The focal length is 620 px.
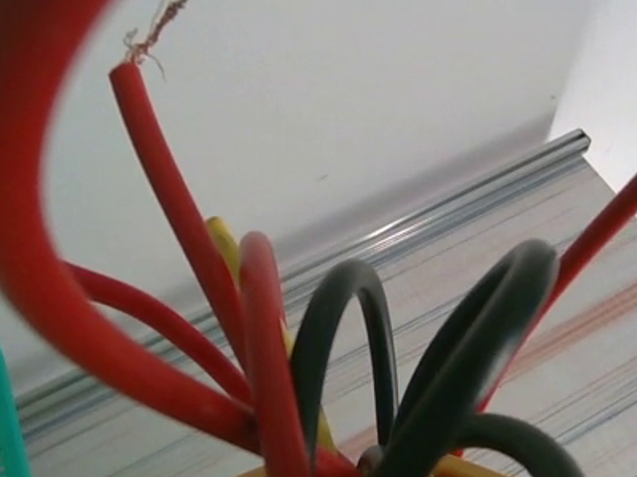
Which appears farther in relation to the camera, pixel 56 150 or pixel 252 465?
pixel 252 465

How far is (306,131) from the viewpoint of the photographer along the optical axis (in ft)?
2.523

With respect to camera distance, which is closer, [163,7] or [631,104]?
[163,7]

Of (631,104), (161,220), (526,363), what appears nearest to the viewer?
(161,220)

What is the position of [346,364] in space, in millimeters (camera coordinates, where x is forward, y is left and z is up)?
(844, -39, -173)

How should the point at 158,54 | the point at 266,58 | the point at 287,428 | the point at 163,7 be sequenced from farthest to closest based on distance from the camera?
the point at 266,58
the point at 158,54
the point at 163,7
the point at 287,428

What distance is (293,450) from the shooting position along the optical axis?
6.2 centimetres

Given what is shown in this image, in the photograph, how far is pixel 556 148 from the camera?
0.980 meters

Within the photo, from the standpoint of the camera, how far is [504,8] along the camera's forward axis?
2.484ft

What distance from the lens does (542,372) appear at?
0.810m

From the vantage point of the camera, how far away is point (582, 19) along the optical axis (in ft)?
2.745

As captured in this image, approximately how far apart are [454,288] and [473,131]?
0.242 meters

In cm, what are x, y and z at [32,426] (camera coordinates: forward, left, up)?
(84.0, 38.0, -25.2)

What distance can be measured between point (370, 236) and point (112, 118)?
42.2 centimetres

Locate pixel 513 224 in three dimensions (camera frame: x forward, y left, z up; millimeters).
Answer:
(923, -295, 20)

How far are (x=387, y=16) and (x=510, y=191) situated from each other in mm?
388

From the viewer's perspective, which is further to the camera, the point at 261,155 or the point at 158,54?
the point at 261,155

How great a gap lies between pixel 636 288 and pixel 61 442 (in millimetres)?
816

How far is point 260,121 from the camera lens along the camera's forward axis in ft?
2.370

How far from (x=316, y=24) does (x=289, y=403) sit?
63.6 cm

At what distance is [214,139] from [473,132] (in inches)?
16.53

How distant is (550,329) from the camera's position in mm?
838

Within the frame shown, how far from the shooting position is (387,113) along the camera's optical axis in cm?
81.4
